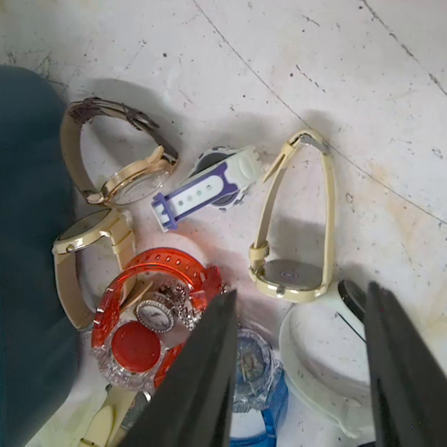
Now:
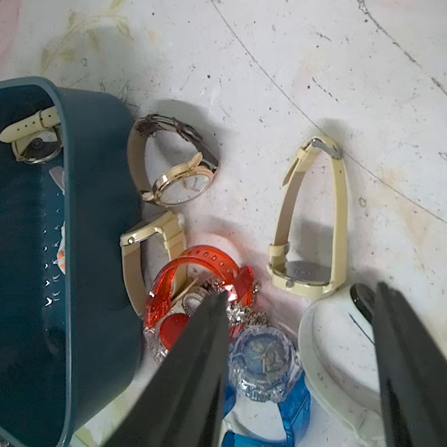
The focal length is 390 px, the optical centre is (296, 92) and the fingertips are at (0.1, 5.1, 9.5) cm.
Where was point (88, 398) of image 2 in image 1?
[18, 424]
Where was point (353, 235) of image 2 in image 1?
[338, 232]
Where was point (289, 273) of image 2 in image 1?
[271, 275]
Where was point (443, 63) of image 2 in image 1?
[441, 60]
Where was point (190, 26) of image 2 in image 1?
out of view
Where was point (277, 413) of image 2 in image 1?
[260, 419]
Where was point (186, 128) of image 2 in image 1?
[139, 116]
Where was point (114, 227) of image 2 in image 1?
[44, 231]
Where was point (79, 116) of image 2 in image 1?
out of view
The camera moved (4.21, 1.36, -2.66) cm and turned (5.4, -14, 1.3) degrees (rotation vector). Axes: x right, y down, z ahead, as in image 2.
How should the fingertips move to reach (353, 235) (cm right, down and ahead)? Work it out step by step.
Match in image 1: (338, 232)
Lens distortion: small
Corrected for the turn = (338, 232) rotated by (-5.4, 14, -1.3) degrees = (447, 283)
Parallax in x = 447 - 353 = 94 px
Pixels from centre = 447 - 296 = 151 px
Depth = (focal length * move right - pixels from centre * move ahead) / parallax = (390 * 4.21 - 151 * (-2.66)) / 94 = (1641.9 - (-401.66)) / 94 = 2043.56 / 94 = 21.7 cm
Right of the camera: about 3.2 cm
Down from the camera: about 7.5 cm
From the fingertips = (right, down, depth) - fingertips = (3.2, 7.5, 21.7) - (0.1, 5.1, 9.5) = (3.1, 2.4, 12.2) cm
Would the fingertips close on that exact spot? no
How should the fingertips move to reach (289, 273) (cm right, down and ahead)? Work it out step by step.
Match in image 1: (271, 275)
Lens distortion: small
Corrected for the turn = (271, 275) rotated by (-5.4, 14, -1.3) degrees = (373, 325)
Parallax in x = 373 - 289 = 84 px
Pixels from centre = 373 - 296 = 77 px
Depth = (focal length * move right - pixels from centre * move ahead) / parallax = (390 * 4.21 - 77 * (-2.66)) / 84 = (1641.9 - (-204.82)) / 84 = 1846.72 / 84 = 22.0 cm
Right of the camera: about -0.4 cm
Down from the camera: about 9.5 cm
From the fingertips = (right, down, depth) - fingertips = (-0.4, 9.5, 22.0) - (0.1, 5.1, 9.5) = (-0.5, 4.4, 12.5) cm
Would the fingertips close on that exact spot? no
